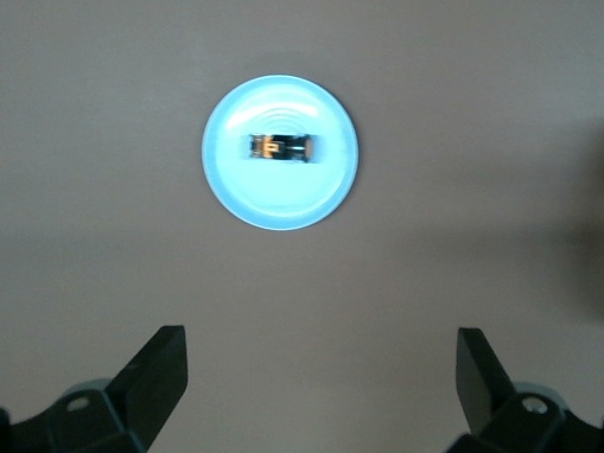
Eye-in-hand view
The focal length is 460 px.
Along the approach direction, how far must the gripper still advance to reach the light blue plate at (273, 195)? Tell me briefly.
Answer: 406 mm ahead.
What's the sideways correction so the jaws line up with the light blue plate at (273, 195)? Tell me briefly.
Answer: About 85 mm left.
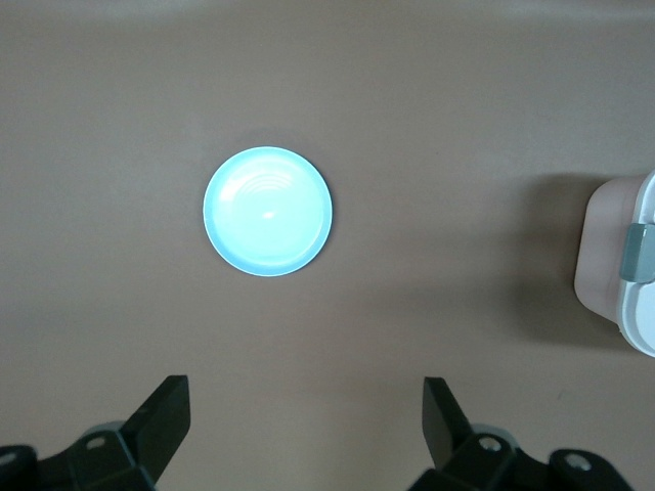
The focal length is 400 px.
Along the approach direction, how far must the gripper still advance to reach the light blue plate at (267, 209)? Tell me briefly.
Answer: 424 mm ahead.
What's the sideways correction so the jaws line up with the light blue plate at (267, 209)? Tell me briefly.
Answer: About 82 mm left.
